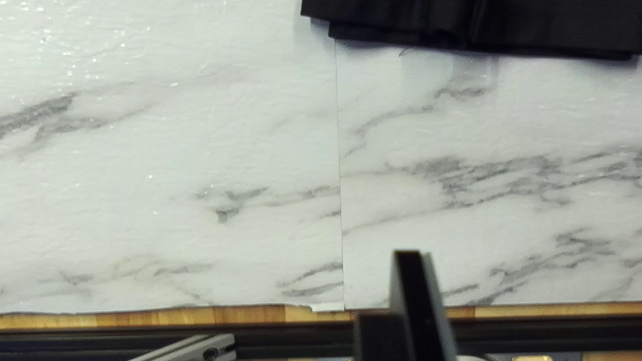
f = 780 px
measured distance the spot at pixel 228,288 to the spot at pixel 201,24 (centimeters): 17
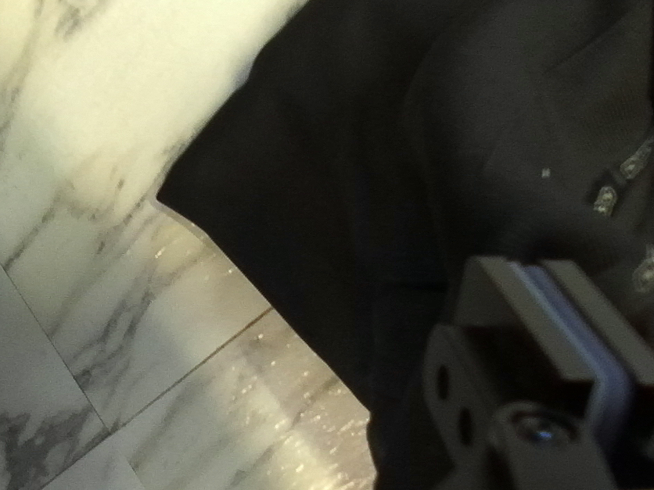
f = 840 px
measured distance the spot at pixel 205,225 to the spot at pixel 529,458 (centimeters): 29
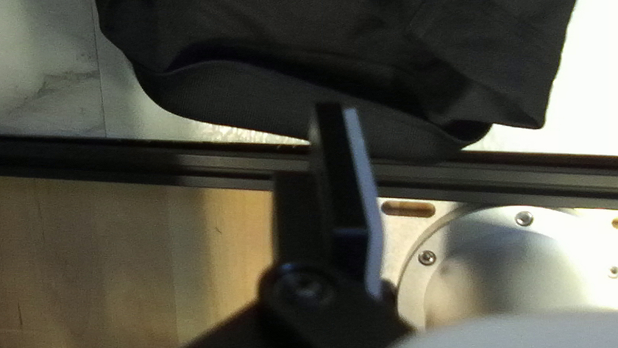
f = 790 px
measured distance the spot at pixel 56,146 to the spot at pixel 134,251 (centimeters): 8
